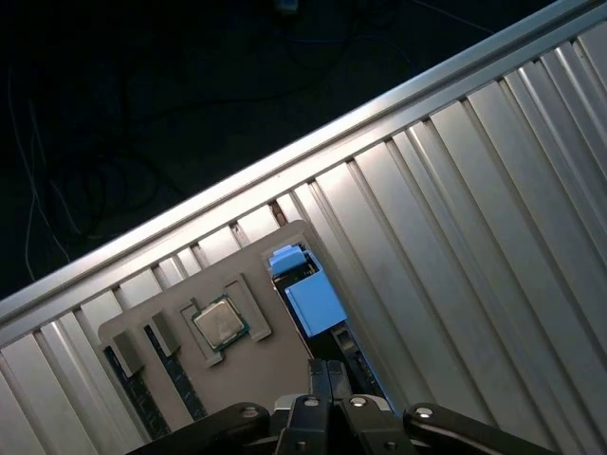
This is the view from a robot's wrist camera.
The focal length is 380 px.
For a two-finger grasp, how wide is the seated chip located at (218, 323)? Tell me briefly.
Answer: 1.4 inches or so.
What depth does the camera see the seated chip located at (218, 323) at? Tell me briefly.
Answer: The camera is 12.4 inches from the seated chip located at (218, 323).
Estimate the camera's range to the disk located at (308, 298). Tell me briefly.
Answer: Around 7.0 inches.
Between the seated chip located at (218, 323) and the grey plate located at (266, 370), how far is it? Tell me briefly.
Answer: Roughly 2.4 inches.
